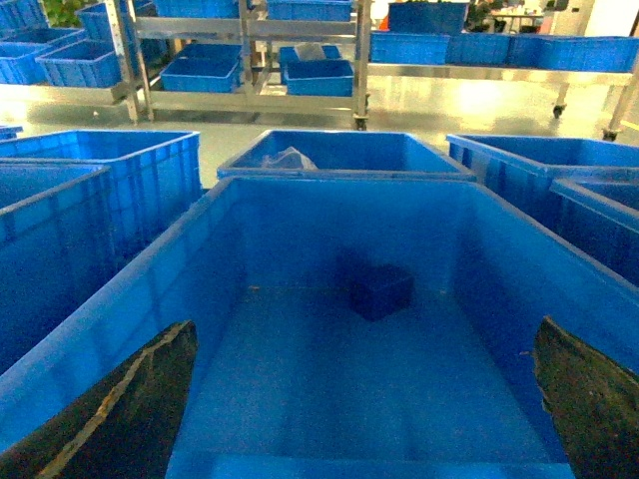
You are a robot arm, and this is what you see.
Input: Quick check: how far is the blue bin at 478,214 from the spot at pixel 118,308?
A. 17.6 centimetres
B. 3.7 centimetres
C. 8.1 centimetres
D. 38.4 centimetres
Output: D
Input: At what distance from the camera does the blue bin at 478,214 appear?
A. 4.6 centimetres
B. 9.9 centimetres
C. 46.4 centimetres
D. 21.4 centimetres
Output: C
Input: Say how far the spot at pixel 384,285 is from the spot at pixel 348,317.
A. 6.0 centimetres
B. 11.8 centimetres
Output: A
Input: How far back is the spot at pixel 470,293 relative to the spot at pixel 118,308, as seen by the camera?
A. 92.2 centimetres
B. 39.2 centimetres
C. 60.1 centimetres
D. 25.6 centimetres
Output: D
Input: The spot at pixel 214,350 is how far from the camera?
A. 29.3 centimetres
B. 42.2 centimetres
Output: B
